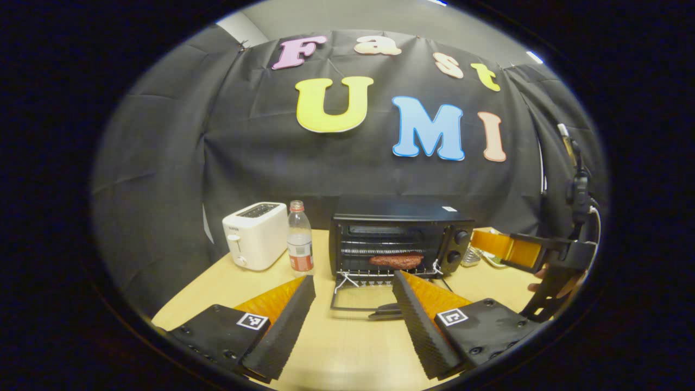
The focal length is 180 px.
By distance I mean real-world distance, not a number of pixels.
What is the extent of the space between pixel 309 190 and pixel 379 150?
0.35 meters

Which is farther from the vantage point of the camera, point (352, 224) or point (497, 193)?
point (497, 193)

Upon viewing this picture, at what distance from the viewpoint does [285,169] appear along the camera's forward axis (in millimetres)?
698

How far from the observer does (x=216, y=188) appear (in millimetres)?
686

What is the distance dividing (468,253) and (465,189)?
41.4 cm

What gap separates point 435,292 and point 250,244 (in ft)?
1.41

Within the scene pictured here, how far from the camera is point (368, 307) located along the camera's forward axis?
0.31 meters

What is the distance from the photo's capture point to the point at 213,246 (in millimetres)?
709

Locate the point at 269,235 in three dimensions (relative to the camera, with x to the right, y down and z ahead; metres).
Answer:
(-0.225, 0.118, 0.444)

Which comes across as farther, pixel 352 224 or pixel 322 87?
pixel 322 87

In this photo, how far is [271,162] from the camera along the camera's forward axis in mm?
688

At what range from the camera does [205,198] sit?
67.8 cm

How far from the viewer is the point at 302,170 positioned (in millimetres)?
702

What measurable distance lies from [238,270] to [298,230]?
0.841 feet

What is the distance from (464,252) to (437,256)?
82 mm

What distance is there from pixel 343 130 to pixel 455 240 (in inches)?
23.86

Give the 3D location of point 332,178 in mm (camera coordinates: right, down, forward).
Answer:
(-69, -93, 711)

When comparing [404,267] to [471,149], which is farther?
[471,149]

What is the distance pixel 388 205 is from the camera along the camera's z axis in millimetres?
461

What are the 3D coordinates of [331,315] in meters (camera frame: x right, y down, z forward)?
(-0.036, 0.276, 0.282)

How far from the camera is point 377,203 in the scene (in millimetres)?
475
